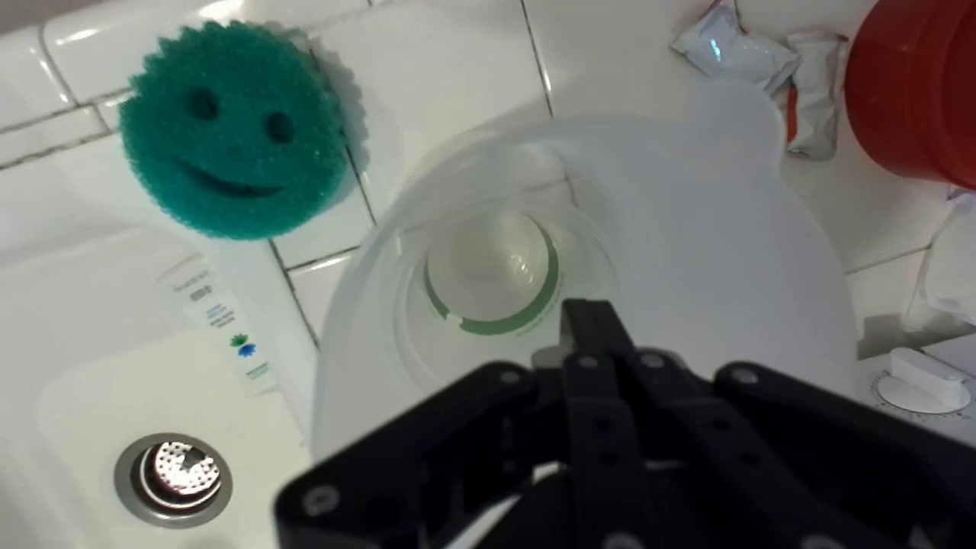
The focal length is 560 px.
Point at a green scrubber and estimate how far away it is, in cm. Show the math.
Pixel: (232, 117)
Endpoints: (126, 151), (339, 110)
Size in pixels = √((339 − 126)² + (151 − 110)²) = 217 px
Actual size ≈ 9.4 cm
Depth = focal length × actual size ÷ size in pixels = 560 × 9.4 ÷ 217 = 24.3 cm
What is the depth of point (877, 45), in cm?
29.5
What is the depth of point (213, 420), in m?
0.543
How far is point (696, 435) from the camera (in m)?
0.095
